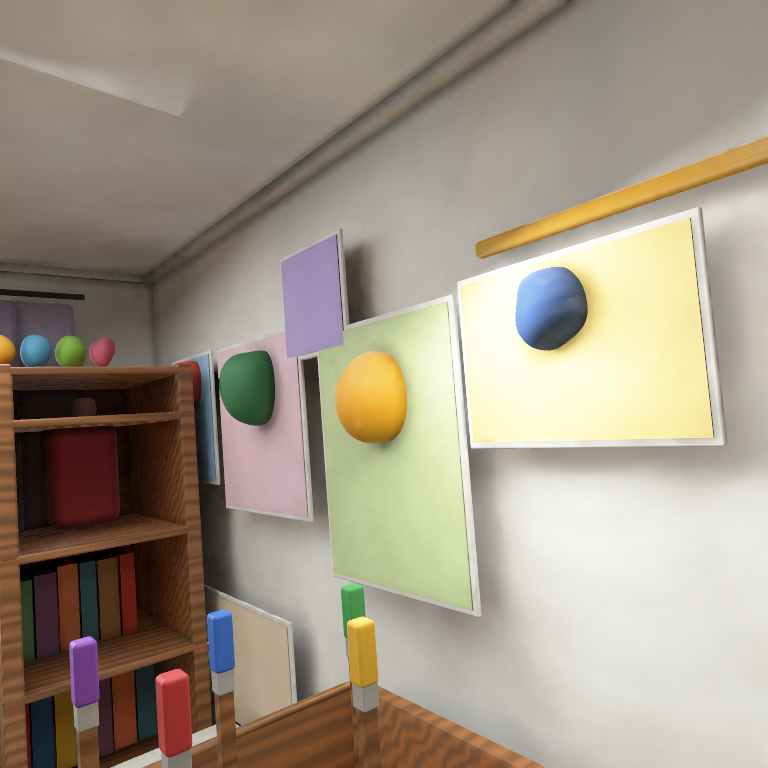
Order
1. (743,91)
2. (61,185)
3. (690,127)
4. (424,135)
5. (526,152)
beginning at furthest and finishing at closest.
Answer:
(61,185) → (424,135) → (526,152) → (690,127) → (743,91)

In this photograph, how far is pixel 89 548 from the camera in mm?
2077

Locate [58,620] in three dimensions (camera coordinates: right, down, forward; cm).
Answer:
(-127.5, 92.6, 230.4)

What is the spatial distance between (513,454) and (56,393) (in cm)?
219.2

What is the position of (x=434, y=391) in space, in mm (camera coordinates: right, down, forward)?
(119, 18, 1392)

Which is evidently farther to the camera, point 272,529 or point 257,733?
point 272,529

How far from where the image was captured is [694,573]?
1035 millimetres

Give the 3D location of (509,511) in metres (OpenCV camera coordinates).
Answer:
(0.288, 0.292, 1.348)

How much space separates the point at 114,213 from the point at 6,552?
1.263 m

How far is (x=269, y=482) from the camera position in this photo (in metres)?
2.029

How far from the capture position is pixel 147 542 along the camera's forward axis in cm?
267.5

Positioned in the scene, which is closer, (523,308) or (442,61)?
(523,308)

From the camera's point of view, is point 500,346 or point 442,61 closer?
point 500,346

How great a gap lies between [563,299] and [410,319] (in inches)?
18.77

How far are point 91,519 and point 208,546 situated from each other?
1.692 feet

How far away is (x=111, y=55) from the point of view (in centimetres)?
132.0

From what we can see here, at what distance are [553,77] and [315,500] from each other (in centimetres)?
140.6

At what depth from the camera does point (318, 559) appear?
1.976 m

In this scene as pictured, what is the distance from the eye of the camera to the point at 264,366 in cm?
196.4

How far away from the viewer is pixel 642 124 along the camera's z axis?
108.9cm

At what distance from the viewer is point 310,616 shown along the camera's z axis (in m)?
2.023

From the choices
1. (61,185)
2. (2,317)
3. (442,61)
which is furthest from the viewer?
(2,317)

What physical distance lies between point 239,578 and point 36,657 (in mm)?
783
